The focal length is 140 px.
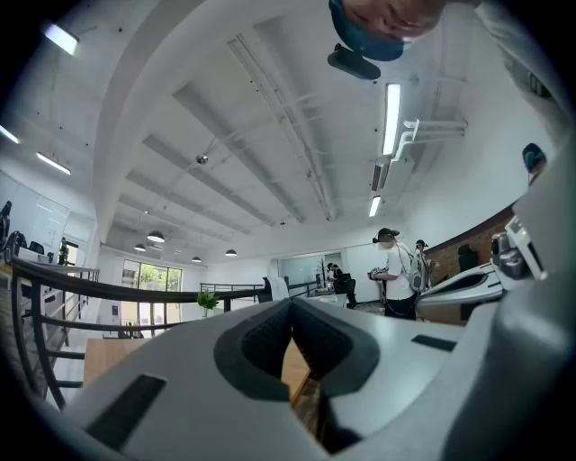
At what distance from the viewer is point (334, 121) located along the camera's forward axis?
1889 millimetres

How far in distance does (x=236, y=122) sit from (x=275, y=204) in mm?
3065

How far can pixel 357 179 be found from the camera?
3.298 meters

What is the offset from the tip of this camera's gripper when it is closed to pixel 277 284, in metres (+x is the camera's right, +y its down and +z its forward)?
(-0.134, 0.561, 1.395)

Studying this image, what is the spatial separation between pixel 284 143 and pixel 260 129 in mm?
568

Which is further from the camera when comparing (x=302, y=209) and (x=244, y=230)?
(x=244, y=230)

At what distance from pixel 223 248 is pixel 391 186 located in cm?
771.5

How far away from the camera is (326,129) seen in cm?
204.3

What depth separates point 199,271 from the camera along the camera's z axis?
6.503 metres

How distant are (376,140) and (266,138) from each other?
2186mm

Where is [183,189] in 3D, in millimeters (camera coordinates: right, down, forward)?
(-3189, -1254, 3424)

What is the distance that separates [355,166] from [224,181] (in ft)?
11.185

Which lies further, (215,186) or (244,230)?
(244,230)

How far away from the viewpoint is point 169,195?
344.0 cm

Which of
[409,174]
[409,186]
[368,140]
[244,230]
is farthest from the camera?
[244,230]

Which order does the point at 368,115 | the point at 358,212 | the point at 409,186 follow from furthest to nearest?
the point at 358,212 → the point at 409,186 → the point at 368,115

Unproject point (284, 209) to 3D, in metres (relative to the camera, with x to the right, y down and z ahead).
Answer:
(-0.143, -0.822, 5.128)

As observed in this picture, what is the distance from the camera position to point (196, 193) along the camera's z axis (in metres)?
3.701

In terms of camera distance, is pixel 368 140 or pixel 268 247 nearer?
pixel 368 140

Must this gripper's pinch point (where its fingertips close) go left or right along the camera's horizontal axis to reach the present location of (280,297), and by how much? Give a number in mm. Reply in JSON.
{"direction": "left", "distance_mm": 100}

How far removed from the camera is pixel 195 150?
7.839 ft

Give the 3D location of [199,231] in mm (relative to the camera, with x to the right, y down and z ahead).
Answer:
(-3996, 44, 5464)

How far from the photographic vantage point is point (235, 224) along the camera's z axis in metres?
5.877

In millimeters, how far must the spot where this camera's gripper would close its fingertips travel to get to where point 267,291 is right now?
1478

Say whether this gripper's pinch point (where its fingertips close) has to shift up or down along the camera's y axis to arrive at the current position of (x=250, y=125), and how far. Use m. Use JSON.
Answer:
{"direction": "up", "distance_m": 1.951}

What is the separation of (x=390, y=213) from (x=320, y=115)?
15.454ft

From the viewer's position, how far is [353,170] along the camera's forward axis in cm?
299.6
